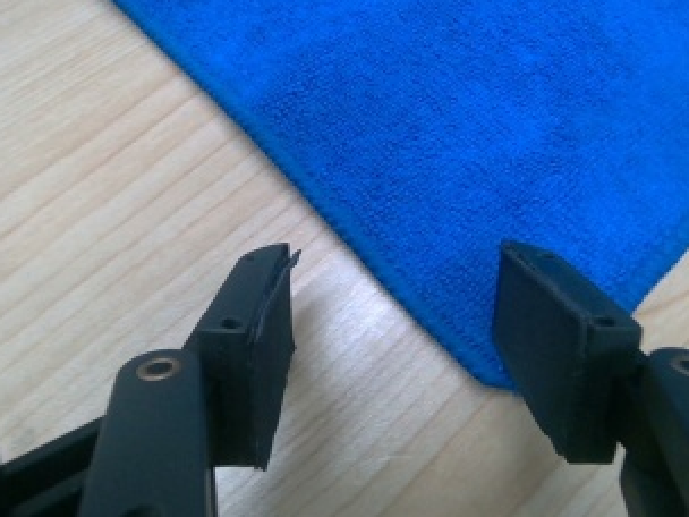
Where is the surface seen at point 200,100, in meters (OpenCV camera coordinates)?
(-0.042, -0.046, 0.142)

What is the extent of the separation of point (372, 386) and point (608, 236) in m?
0.058

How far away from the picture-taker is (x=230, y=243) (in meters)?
0.124

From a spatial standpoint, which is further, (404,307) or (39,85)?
(39,85)

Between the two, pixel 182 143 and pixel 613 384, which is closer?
pixel 613 384

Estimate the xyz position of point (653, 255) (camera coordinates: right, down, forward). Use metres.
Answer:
(0.068, -0.001, 0.108)

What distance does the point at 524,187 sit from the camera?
0.105m

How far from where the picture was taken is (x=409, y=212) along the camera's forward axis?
0.103 m

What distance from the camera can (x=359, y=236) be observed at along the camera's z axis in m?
0.106

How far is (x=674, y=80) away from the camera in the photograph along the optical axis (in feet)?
0.383

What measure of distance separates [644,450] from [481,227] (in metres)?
0.049

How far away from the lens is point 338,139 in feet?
0.380

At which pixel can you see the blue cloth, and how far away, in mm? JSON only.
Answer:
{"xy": [545, 107], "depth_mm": 115}

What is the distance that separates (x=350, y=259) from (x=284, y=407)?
36 millimetres

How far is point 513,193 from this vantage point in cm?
10.4

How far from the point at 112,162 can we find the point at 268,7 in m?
0.065

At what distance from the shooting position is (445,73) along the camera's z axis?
0.123 meters

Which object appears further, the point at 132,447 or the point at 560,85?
the point at 560,85
